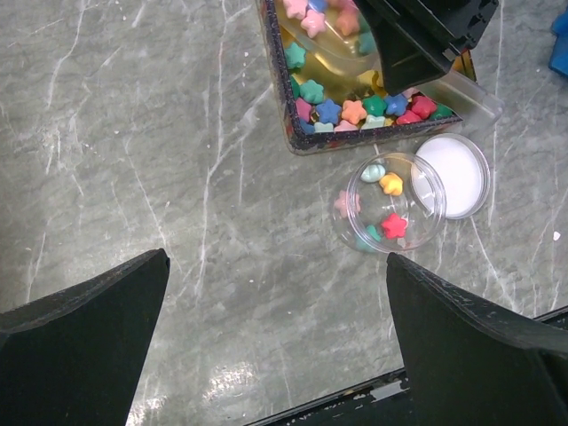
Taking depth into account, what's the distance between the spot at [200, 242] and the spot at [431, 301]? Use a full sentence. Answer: Measured in 3D, the distance from the spot at [200, 242] to the spot at [431, 301] is 0.261 metres.
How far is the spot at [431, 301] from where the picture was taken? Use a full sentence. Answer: In this image, the depth of the spot at [431, 301] is roughly 0.100 metres.
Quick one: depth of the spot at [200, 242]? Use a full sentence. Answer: Looking through the camera, the spot at [200, 242] is about 0.336 metres away.
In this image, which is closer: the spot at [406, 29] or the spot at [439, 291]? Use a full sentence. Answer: In the comparison between the spot at [406, 29] and the spot at [439, 291], the closer to the camera is the spot at [439, 291].
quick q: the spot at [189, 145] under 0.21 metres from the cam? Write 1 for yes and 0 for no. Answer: 0
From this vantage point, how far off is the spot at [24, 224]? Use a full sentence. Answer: From where the picture was taken, the spot at [24, 224] is about 0.314 metres away.
